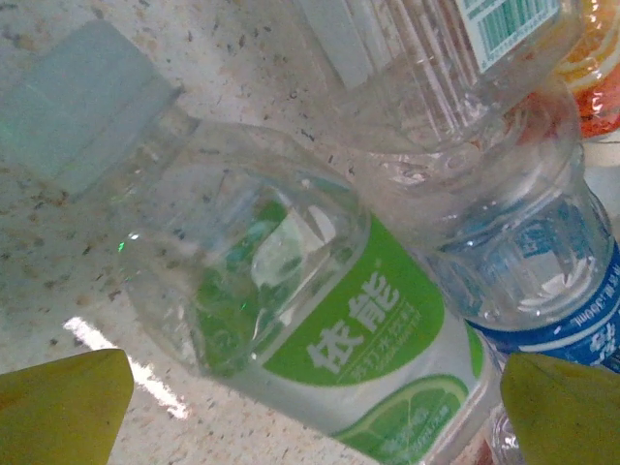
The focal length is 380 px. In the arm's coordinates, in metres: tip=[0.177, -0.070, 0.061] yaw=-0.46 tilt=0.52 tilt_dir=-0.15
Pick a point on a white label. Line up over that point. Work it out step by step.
White label: pixel (498, 24)
Spot straight below the gripper: (248, 288)
Offset right in the picture ≈ 0.038 m
Offset up in the picture ≈ 0.078 m
Picture right, in the arm's axes = (cos(yaw), sin(yaw)) = (cos(-0.46), sin(-0.46)) = (0.896, -0.444)
Picture up, in the arm's axes = (-sin(yaw), cos(yaw)) = (0.444, 0.896)
Move = offset right * picture right + offset up * picture up = 0.038 * (0.896, -0.444) + 0.078 * (0.444, 0.896) = (0.069, 0.053) m
Target = tip + move = (0.177, -0.070) + (0.069, 0.053) = (0.246, -0.017) m
Distance to move = sqrt(0.069^2 + 0.053^2) = 0.087 m
Already lined up (within 0.02 m)? 0.087 >= 0.02, so no
